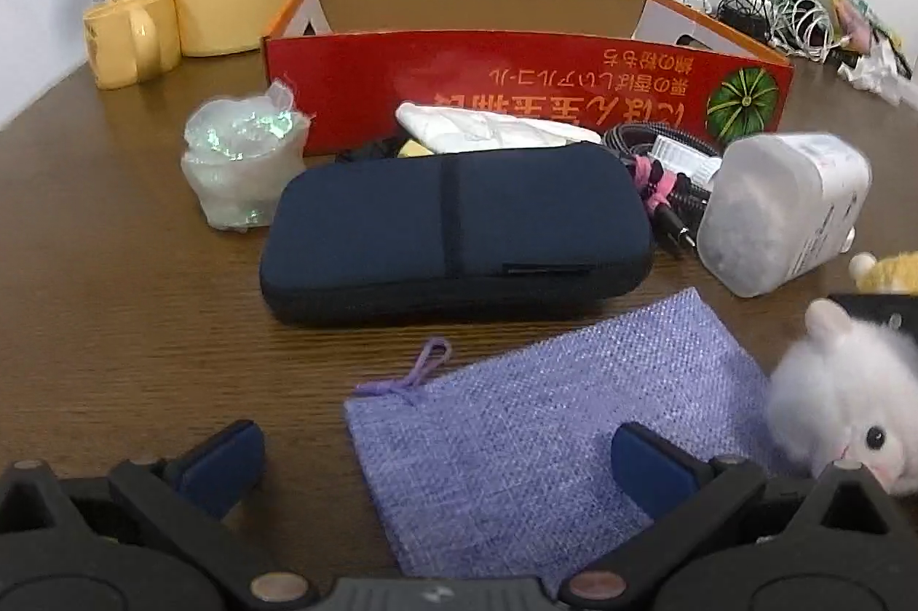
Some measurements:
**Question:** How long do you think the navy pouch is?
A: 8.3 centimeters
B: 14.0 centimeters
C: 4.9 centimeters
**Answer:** B

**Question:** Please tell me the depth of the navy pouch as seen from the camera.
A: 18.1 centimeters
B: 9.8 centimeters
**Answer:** A

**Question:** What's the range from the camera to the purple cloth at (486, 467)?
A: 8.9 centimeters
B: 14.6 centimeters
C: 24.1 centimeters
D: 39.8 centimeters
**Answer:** B

